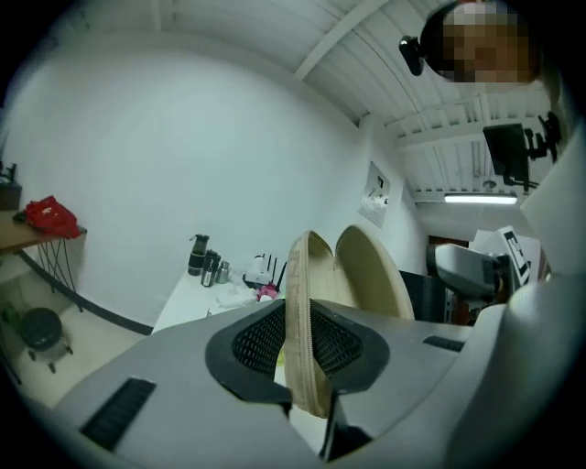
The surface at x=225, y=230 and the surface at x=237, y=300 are 52.2 cm apart.
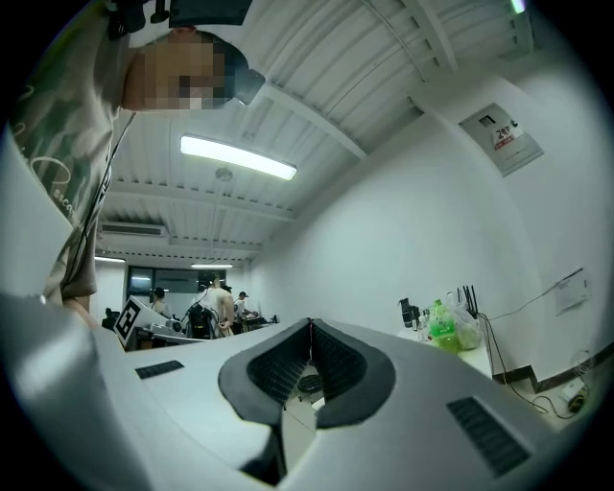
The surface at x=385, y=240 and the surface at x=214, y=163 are 226.1 cm apart.
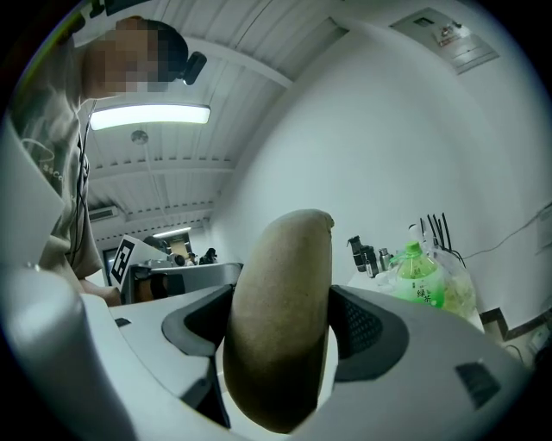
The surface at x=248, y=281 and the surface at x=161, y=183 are 306.6 cm apart.
